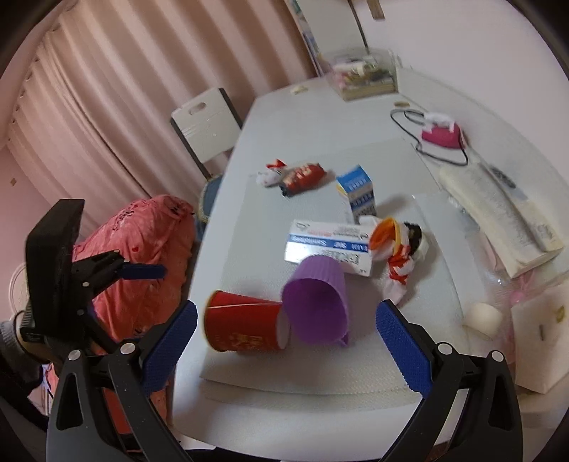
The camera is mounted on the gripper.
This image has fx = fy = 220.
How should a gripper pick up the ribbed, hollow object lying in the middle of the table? Gently, by its rim
Figure out whether the point at column 371, row 365 or the point at column 130, row 97 is nearer the camera. the point at column 371, row 365
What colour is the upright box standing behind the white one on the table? Mostly blue, with some white
How far is the spot located at column 249, row 220 beyond the crumpled wrapper located at column 395, row 249 as seen from the camera in centimeters? 19.6 centimetres
For this image, determine the depth of the ribbed cup located at column 317, row 302. [centimeters] 22.0 centimetres
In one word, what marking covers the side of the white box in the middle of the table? text
